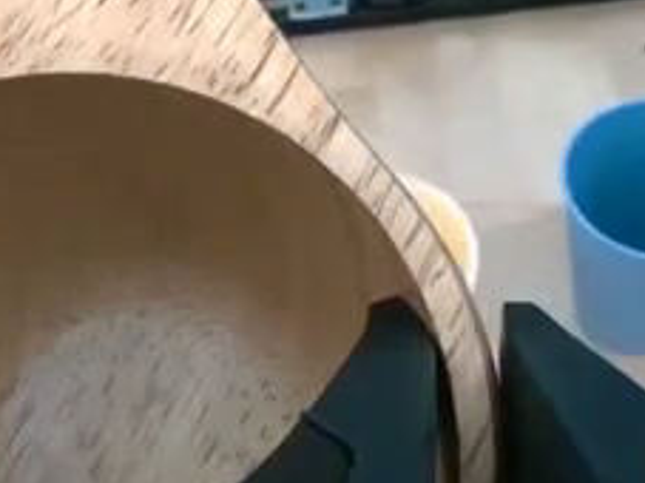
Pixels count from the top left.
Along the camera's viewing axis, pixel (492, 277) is 46 centimeters out.
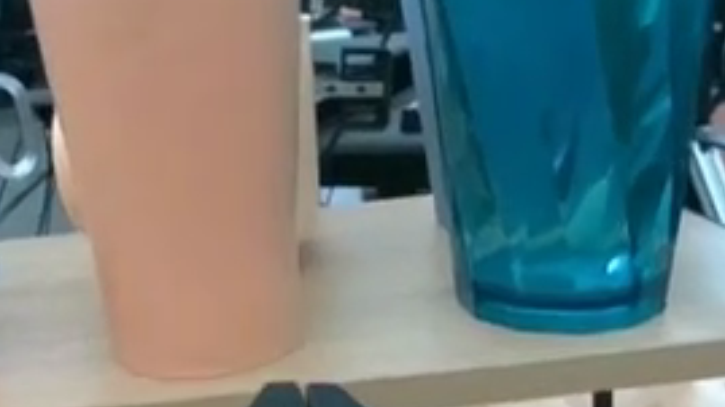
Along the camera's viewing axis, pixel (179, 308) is 24 centimeters out.
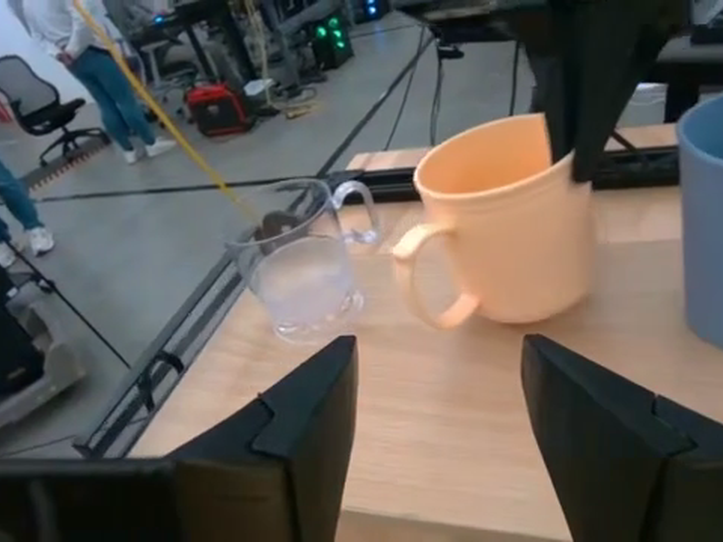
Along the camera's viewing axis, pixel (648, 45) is 20 centimeters out.
